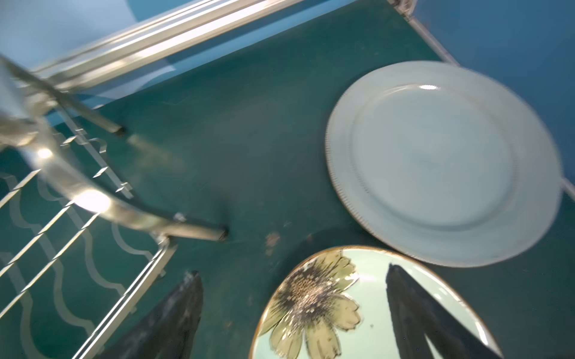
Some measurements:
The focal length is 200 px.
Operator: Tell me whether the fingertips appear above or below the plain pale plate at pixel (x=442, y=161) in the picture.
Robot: In the picture, the fingertips are below the plain pale plate at pixel (x=442, y=161).
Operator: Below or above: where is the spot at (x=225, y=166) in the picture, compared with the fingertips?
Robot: In the picture, the spot at (x=225, y=166) is above the fingertips.
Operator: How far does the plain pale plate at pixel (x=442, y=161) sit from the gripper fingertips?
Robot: Distance is 0.225 m.
